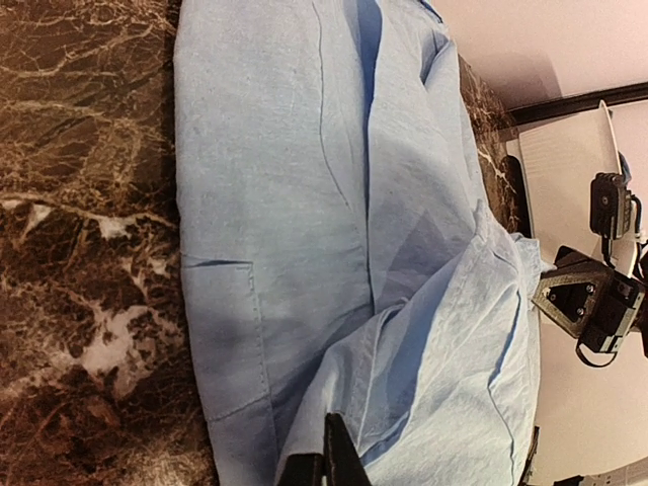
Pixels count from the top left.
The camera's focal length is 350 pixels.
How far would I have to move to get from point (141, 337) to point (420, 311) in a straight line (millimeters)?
104 mm.
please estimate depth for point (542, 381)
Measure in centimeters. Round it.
64 cm.
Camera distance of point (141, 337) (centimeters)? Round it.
9 cm.
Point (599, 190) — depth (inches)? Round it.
9 in.
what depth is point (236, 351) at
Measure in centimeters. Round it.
11 cm.
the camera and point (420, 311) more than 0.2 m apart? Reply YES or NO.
NO.
